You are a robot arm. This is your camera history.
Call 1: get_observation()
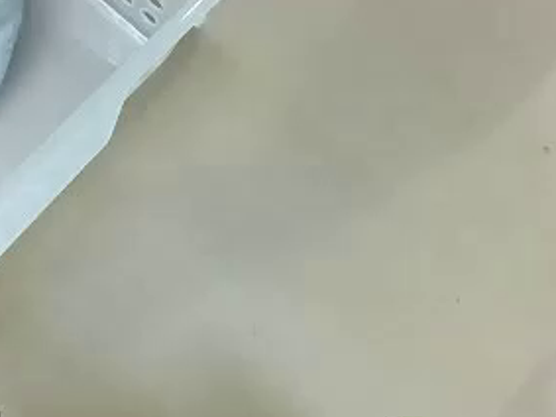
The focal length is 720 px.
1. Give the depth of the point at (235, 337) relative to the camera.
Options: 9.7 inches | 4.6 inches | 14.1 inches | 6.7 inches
9.7 inches
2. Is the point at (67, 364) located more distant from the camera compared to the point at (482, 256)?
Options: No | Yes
No
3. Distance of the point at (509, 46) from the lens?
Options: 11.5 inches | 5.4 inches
11.5 inches
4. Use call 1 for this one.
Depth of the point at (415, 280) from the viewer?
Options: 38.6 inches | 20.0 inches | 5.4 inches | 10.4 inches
10.4 inches
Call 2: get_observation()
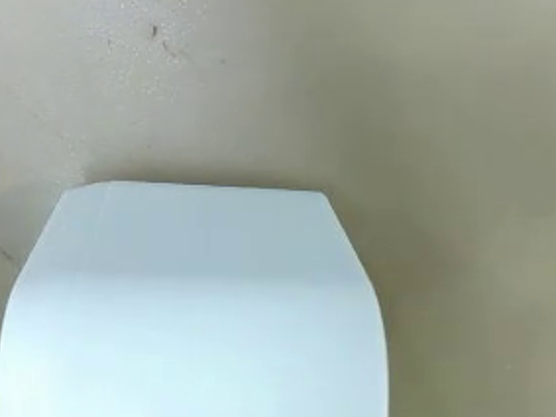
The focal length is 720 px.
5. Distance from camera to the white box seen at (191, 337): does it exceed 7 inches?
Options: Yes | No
No
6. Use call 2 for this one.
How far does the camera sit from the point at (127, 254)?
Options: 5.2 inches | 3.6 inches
3.6 inches
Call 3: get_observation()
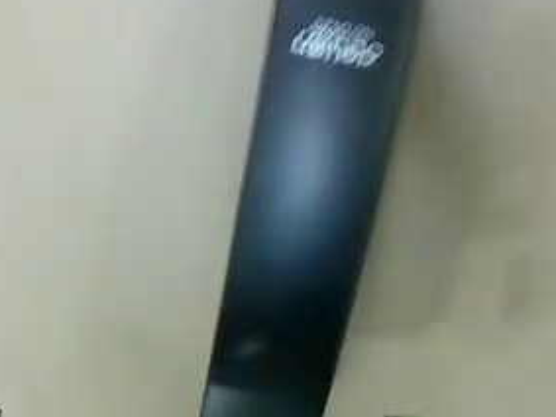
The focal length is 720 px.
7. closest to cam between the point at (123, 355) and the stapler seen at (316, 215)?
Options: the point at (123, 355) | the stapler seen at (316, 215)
the stapler seen at (316, 215)
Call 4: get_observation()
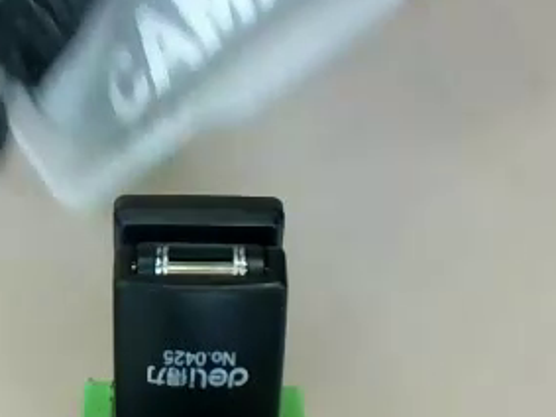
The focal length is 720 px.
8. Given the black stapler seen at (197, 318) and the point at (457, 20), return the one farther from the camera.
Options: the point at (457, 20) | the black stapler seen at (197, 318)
the point at (457, 20)
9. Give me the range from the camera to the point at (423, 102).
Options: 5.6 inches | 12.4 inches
12.4 inches
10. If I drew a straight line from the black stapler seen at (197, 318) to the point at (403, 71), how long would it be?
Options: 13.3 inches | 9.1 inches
9.1 inches
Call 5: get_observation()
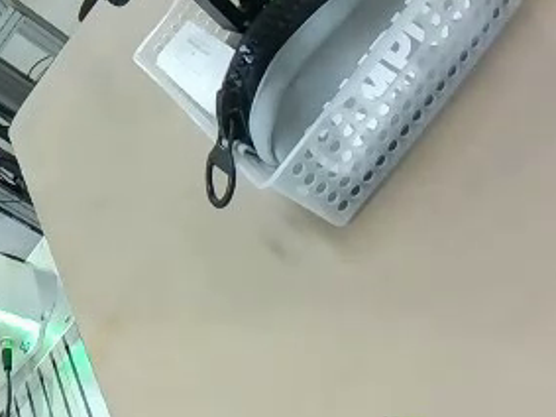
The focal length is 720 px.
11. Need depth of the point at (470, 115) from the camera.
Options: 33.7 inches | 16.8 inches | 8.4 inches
16.8 inches
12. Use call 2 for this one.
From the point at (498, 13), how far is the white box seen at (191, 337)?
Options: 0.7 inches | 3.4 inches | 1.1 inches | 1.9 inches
3.4 inches
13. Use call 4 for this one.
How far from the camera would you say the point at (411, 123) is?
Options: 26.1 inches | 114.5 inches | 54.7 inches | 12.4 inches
12.4 inches
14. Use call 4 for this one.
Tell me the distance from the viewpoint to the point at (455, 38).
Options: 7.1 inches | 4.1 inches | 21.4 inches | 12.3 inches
12.3 inches
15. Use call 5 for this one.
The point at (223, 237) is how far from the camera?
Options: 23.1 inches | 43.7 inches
23.1 inches
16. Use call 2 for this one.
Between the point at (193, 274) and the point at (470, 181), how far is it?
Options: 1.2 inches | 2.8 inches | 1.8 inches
2.8 inches
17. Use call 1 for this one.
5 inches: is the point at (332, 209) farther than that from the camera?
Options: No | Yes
Yes
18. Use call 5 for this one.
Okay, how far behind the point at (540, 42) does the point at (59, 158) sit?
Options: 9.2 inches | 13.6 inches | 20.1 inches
20.1 inches
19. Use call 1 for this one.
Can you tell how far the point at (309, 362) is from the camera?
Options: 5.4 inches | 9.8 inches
9.8 inches
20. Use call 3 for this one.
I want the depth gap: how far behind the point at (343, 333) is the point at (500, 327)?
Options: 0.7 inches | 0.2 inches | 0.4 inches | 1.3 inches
1.3 inches
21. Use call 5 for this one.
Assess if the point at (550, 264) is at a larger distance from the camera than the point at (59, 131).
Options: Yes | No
No
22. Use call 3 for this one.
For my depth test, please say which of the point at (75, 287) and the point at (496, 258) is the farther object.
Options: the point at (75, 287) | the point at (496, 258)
the point at (75, 287)
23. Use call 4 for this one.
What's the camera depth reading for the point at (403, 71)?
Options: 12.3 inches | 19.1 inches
12.3 inches
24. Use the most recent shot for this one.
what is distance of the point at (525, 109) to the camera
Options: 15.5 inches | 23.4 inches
15.5 inches
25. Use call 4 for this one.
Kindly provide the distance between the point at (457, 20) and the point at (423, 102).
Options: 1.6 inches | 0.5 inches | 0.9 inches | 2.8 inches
1.6 inches
